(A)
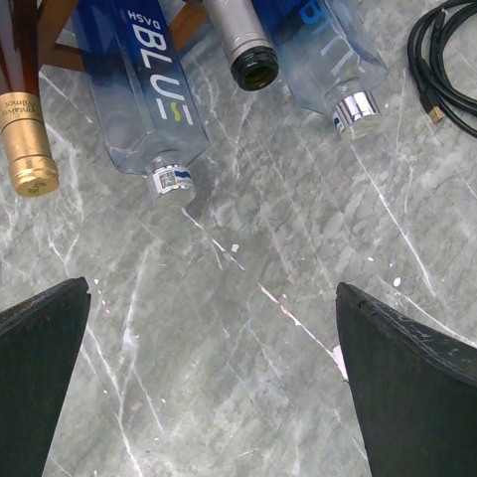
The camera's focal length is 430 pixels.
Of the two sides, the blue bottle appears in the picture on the right.
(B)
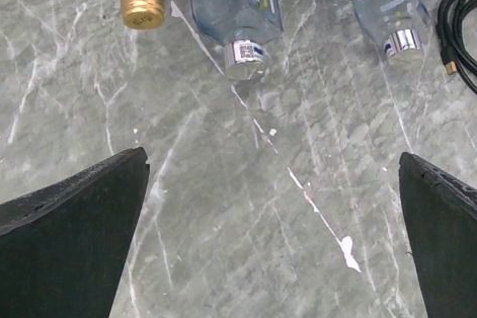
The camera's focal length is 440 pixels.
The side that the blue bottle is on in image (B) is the right.
